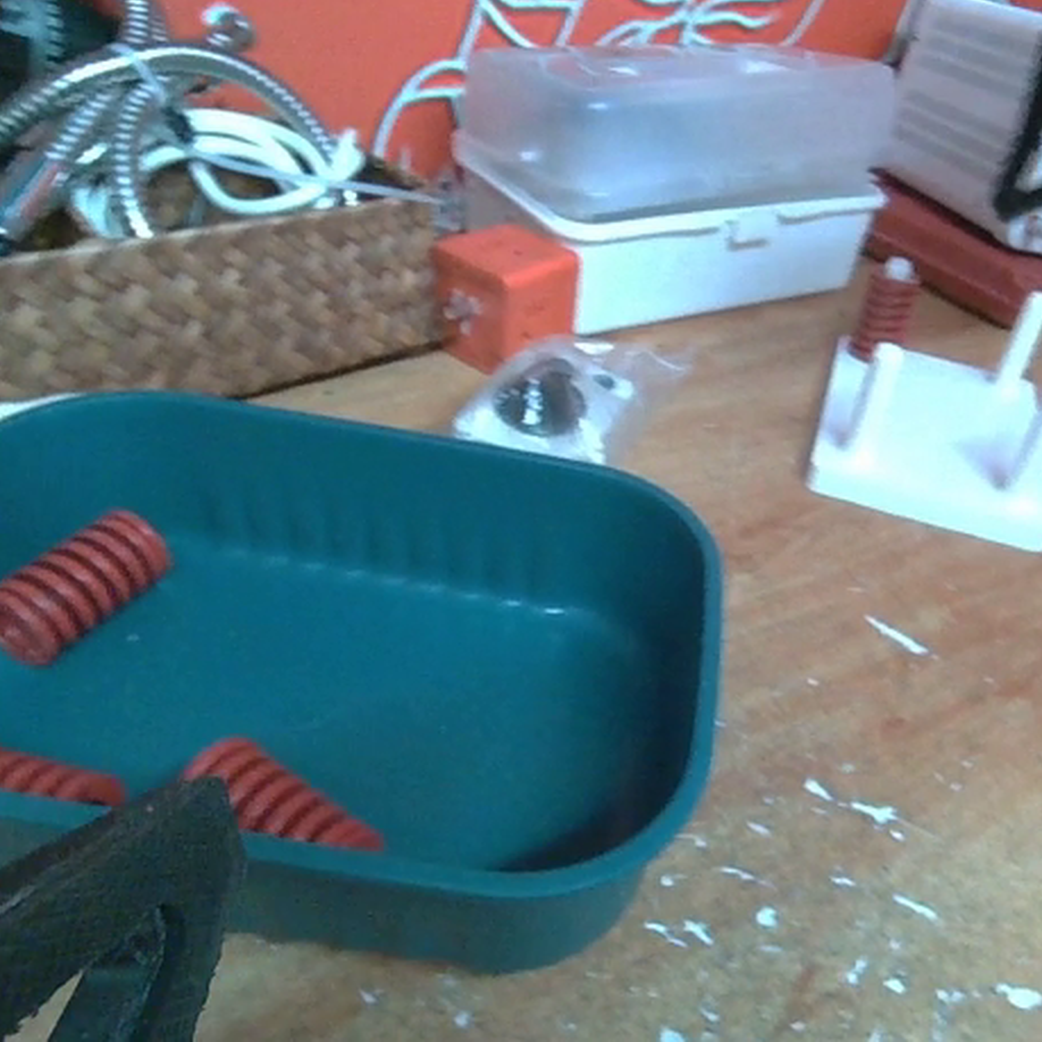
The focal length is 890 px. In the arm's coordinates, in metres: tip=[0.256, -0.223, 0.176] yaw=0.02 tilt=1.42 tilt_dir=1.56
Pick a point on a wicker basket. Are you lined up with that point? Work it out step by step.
Wicker basket: pixel (164, 293)
Spot straight below the gripper: below the image
Gap right in the image ≈ -0.199 m
Gap up in the image ≈ 0.295 m
Image right, in the arm's axes = (cos(yaw), sin(yaw)) = (cos(0.02), sin(0.02)) = (1.000, 0.020)
Image up, in the arm's axes = (-sin(yaw), cos(yaw)) = (-0.020, 1.000)
Move = gap right × image right + gap up × image up = -0.199 × (1.000, 0.020) + 0.295 × (-0.020, 1.000) = (-0.205, 0.291) m
New position = tip + move = (0.256, -0.223) + (-0.205, 0.291) = (0.051, 0.068) m
Length of the move = √((-0.205)² + 0.291²) = 0.356 m
Lined up (within 0.02 m)? 0.356 ≥ 0.02, so no
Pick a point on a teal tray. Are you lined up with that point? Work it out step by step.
Teal tray: pixel (707, 591)
Spot straight below the gripper: below the image
Gap right in the image ≈ 0.027 m
Gap up in the image ≈ 0.148 m
Image right, in the arm's axes = (cos(yaw), sin(yaw)) = (cos(0.02), sin(0.02)) = (1.000, 0.020)
Image up, in the arm's axes = (-sin(yaw), cos(yaw)) = (-0.020, 1.000)
Move = gap right × image right + gap up × image up = 0.027 × (1.000, 0.020) + 0.148 × (-0.020, 1.000) = (0.024, 0.149) m
New position = tip + move = (0.256, -0.223) + (0.024, 0.149) = (0.280, -0.074) m
Length of the move = √(0.024² + 0.149²) = 0.151 m
Lined up (within 0.02 m)? 0.151 ≥ 0.02, so no
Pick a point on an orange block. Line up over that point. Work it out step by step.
Orange block: pixel (507, 293)
Spot straight below the gripper: below the image
Gap right in the image ≈ -0.065 m
Gap up in the image ≈ 0.372 m
Image right, in the arm's axes = (cos(yaw), sin(yaw)) = (cos(0.02), sin(0.02)) = (1.000, 0.020)
Image up, in the arm's axes = (-sin(yaw), cos(yaw)) = (-0.020, 1.000)
Move = gap right × image right + gap up × image up = -0.065 × (1.000, 0.020) + 0.372 × (-0.020, 1.000) = (-0.072, 0.371) m
New position = tip + move = (0.256, -0.223) + (-0.072, 0.371) = (0.184, 0.148) m
Length of the move = √((-0.072)² + 0.371²) = 0.378 m
Lined up to begin with (within 0.02 m)? 0.378 ≥ 0.02, so no
